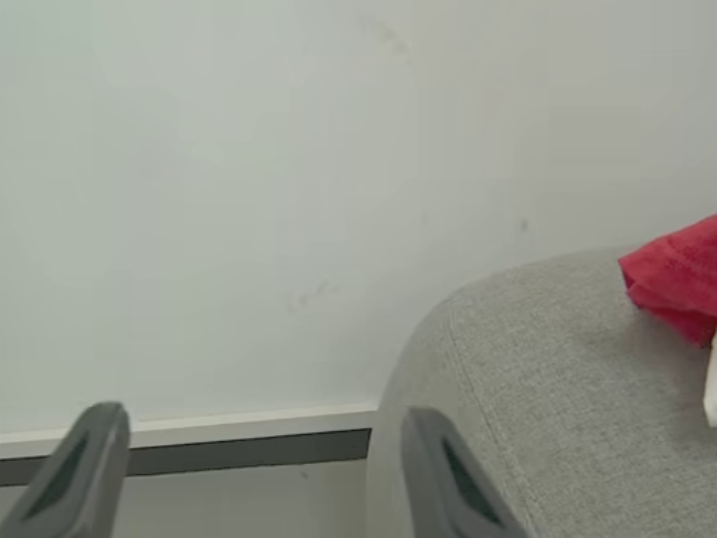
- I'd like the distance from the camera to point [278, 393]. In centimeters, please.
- 69.8cm, roughly.
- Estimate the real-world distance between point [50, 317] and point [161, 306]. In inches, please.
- It comes to 4.2in.
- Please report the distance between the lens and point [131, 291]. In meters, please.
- Close to 0.628m.
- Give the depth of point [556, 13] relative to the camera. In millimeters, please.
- It's 574mm away.
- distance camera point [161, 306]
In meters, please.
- It's about 0.639m away.
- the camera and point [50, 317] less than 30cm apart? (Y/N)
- N.
